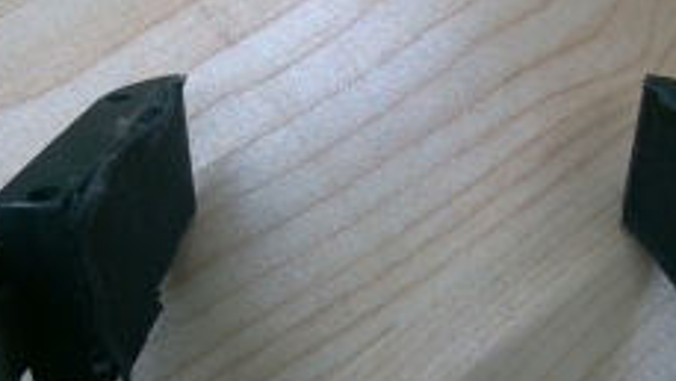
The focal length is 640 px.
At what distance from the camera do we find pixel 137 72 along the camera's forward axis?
11.3cm

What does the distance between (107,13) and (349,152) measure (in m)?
0.052

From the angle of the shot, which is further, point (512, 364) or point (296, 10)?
point (296, 10)

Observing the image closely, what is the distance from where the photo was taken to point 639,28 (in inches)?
4.42

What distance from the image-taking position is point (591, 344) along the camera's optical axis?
95mm

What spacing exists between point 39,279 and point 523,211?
0.070 meters

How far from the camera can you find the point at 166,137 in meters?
0.086

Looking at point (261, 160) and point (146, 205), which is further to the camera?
point (261, 160)

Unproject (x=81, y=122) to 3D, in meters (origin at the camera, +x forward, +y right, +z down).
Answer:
(0.081, -0.032, -0.009)

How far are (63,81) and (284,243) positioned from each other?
0.049 meters

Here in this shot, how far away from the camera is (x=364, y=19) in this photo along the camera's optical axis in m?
0.115

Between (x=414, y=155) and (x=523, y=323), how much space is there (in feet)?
0.103

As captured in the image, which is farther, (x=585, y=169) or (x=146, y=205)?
(x=585, y=169)

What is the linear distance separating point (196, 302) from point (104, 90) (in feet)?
0.135

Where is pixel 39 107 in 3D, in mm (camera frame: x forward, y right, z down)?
(111, -51, -14)

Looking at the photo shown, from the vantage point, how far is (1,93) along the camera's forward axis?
0.112 meters

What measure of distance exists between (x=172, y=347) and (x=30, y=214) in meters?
0.039

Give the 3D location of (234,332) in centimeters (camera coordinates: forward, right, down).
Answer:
(9.8, -1.5, 2.1)

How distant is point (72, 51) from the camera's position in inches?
4.50

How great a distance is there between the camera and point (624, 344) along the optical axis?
0.095 meters

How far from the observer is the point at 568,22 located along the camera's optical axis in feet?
0.371
